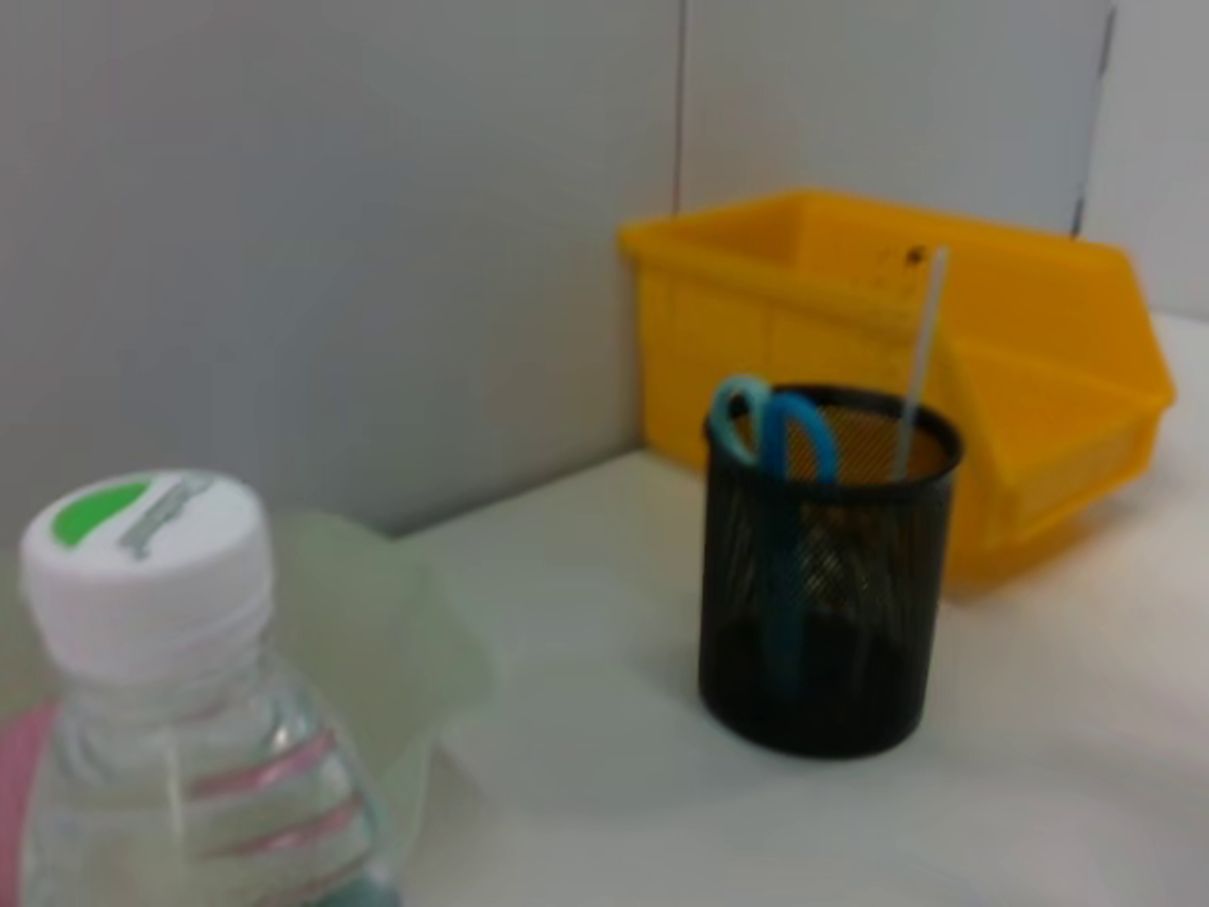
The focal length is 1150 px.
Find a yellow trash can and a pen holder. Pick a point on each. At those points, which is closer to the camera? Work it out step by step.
Yellow trash can: at (1058, 378), depth ≈ 53.5 cm
Pen holder: at (826, 569), depth ≈ 36.5 cm
Compare the depths: 36.5 < 53.5
Answer: pen holder
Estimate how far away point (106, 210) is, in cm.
39.9
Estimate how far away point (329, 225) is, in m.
0.457
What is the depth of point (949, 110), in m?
0.725
